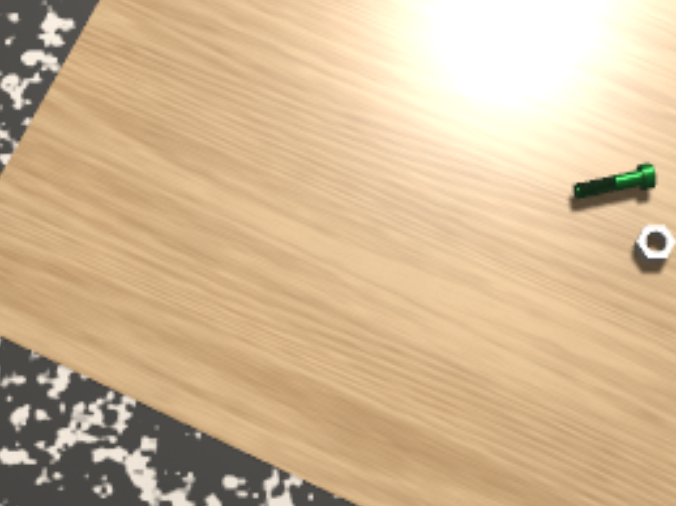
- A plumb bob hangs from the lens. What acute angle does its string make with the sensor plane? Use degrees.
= 74
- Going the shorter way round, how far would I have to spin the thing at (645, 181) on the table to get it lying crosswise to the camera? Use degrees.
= 12
